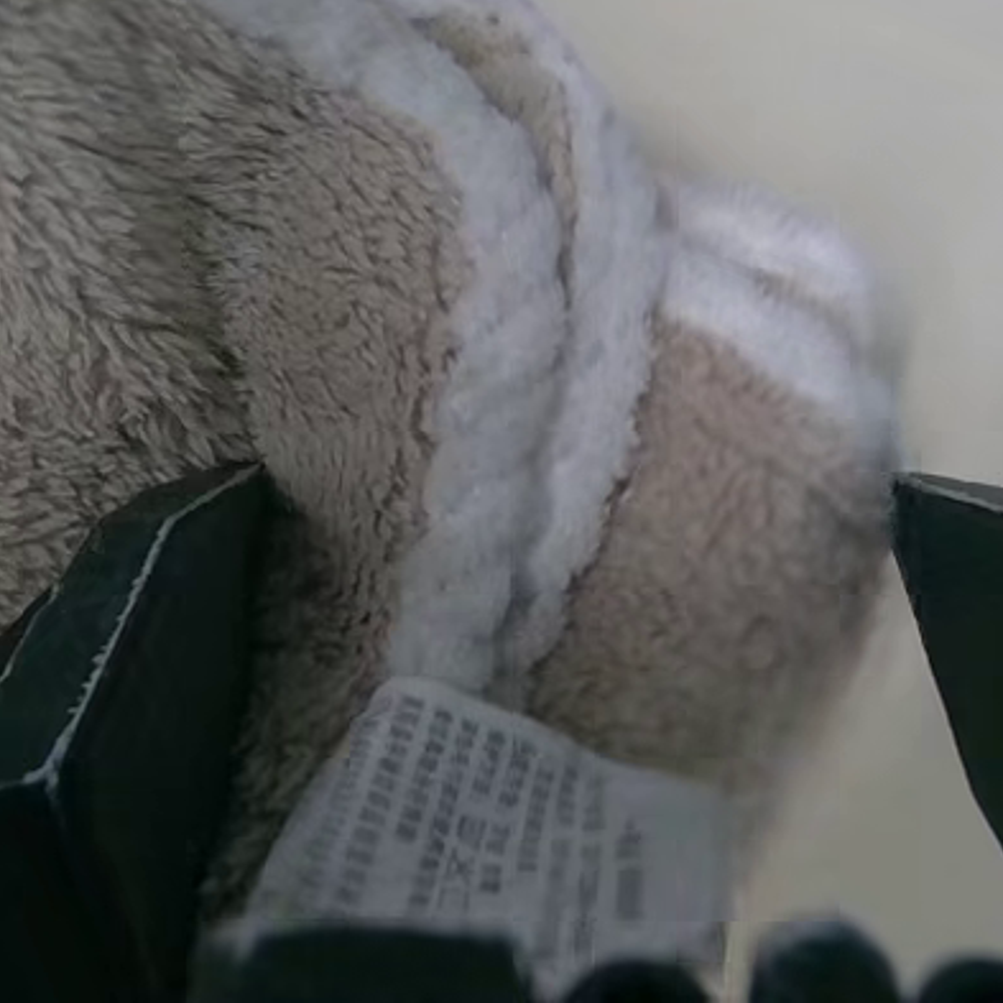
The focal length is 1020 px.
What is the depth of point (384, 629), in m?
0.087
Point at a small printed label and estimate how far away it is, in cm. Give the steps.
Position in the image: (501, 825)
Opposite edges: (301, 806), (729, 878)
Span in pixels = √((729 - 301)² + (878 - 806)²) = 434 px
True span ≈ 3.3 cm
Distance from the camera = focal length · true span / span in pixels = 1020 · 3.3 / 434 = 7.8 cm
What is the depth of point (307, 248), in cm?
9.1
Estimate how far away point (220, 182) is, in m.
0.091
